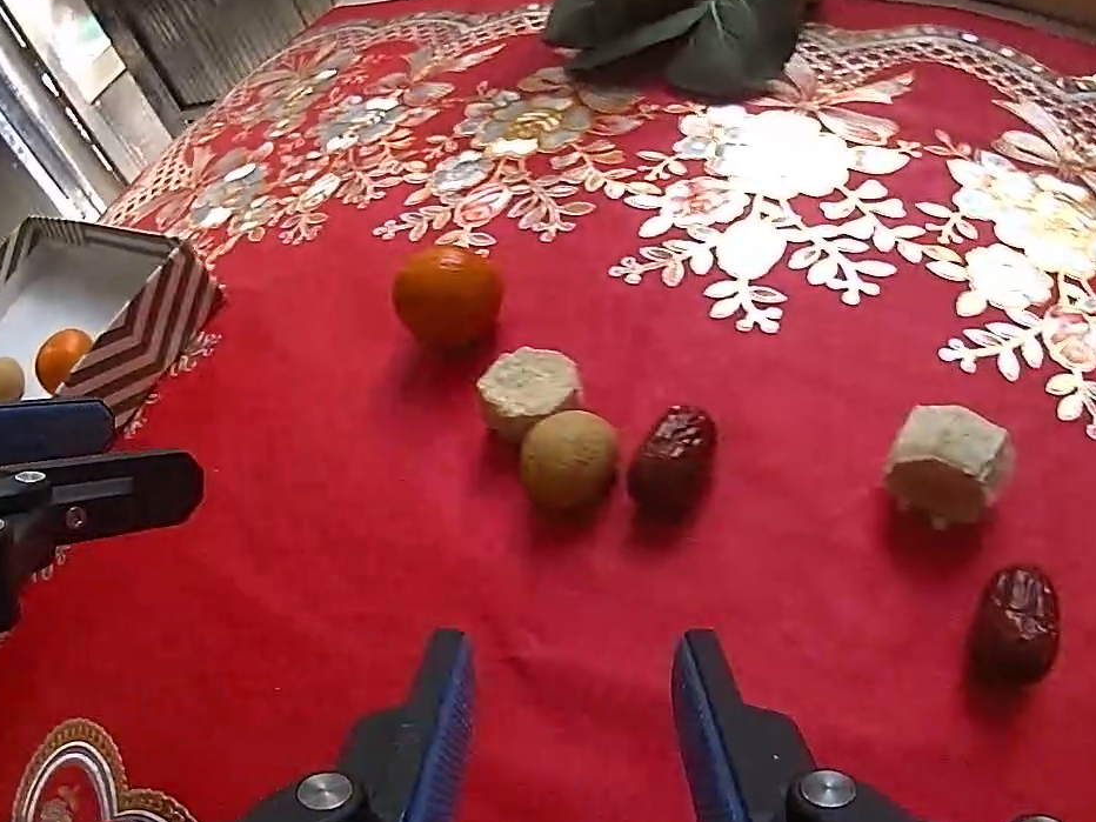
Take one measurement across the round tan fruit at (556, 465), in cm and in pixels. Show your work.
Actual size ~ 2.5 cm
Edges: (518, 465), (619, 465)
Apparent size = 619 - 518 = 101 px
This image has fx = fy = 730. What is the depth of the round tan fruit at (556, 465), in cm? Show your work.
Depth = focal length * actual size / apparent size = 730 * 2.5 / 101 = 18.1 cm
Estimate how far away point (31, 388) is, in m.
0.303
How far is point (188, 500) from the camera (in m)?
0.161
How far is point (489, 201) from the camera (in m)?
0.269
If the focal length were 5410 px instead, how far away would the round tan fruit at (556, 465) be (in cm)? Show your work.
Depth = focal length * actual size / apparent size = 5410 * 2.5 / 101 = 133.9 cm
